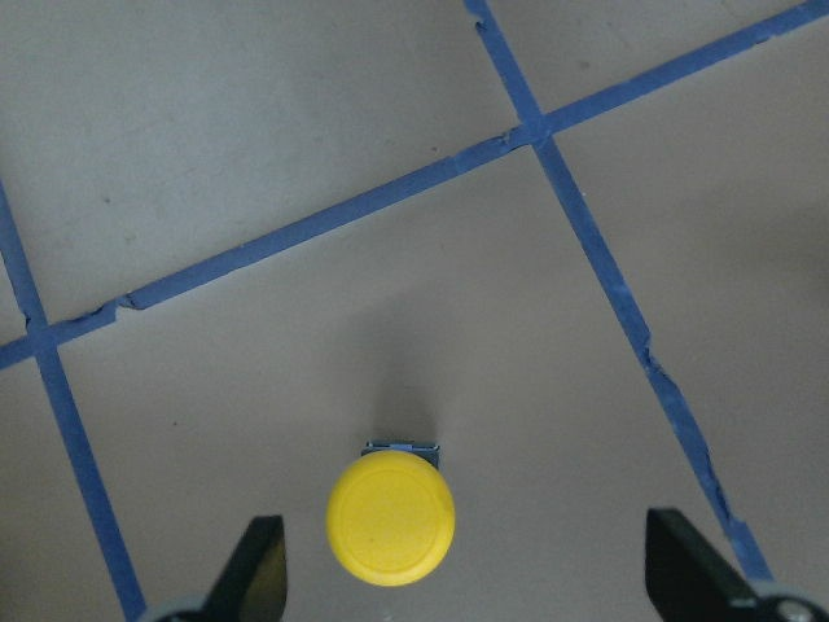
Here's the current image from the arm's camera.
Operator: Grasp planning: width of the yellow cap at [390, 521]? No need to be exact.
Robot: My estimate is 4 cm.
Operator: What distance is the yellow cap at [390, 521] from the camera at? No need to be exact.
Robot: Close to 18 cm.
